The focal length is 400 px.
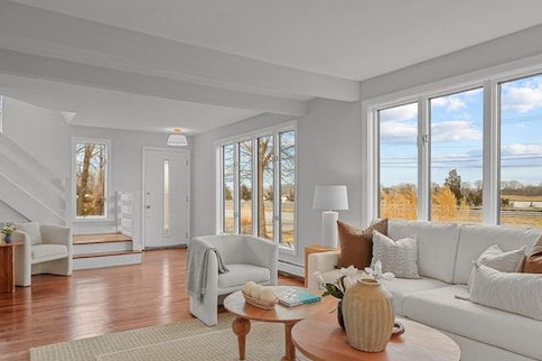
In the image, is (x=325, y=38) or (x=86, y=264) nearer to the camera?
(x=325, y=38)

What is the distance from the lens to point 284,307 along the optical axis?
2.61 m

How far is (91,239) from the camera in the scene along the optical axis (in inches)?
262

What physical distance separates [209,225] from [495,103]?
18.7ft

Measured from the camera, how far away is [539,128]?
10.9 ft

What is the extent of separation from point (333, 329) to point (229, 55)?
8.55 ft

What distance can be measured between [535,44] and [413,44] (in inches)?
35.2

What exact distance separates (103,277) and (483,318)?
4772 mm

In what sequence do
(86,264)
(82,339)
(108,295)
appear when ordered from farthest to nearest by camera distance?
(86,264), (108,295), (82,339)

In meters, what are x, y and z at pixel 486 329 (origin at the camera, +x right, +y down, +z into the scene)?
(1.28, 0.89, 2.39)

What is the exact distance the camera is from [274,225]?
6281 mm

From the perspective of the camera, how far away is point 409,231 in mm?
3727

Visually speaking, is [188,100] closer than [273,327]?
No

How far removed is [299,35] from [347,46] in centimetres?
52

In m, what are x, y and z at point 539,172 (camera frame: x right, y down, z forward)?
(2.16, -0.06, 3.30)

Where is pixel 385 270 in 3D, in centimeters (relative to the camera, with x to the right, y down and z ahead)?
(100, 79, 349)

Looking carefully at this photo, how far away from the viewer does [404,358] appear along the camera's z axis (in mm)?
1799

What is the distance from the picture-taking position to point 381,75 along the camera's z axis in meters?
4.48

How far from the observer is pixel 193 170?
8.72m

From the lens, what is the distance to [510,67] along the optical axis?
133 inches

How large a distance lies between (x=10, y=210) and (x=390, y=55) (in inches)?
222

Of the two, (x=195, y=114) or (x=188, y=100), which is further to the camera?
(x=195, y=114)

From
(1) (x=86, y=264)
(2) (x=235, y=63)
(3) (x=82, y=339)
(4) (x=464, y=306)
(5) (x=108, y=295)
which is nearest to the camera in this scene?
(4) (x=464, y=306)
